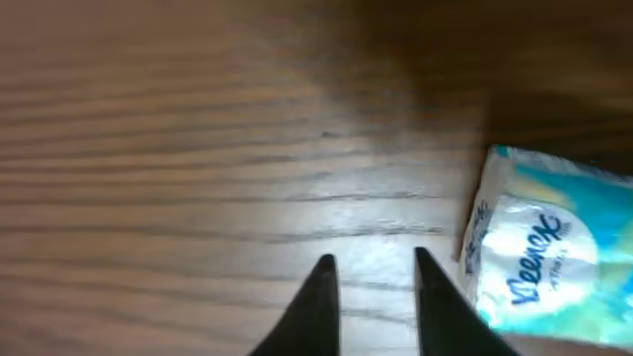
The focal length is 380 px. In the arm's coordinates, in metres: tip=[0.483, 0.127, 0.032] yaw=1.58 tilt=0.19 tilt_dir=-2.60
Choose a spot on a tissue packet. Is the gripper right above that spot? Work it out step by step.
Tissue packet: at (588, 252)
Where the gripper would land: (377, 214)
Offset right in the image ≈ 0.056 m
Offset up in the image ≈ 0.007 m, ignoring height (the point only appears below the landing spot because of the viewpoint)
Image right, in the arm's axes = (cos(yaw), sin(yaw)) = (cos(1.58), sin(1.58)) = (-0.009, 1.000)
Image up, in the arm's axes = (-sin(yaw), cos(yaw)) = (-1.000, -0.009)
Move = offset right × image right + offset up × image up = 0.056 × (-0.009, 1.000) + 0.007 × (-1.000, -0.009) = (-0.008, 0.056) m
New position = tip + move = (0.483, 0.127) + (-0.008, 0.056) = (0.475, 0.183) m
Distance to move = √((-0.008)² + 0.056²) = 0.057 m
Lined up (within 0.02 m)? 0.057 ≥ 0.02, so no
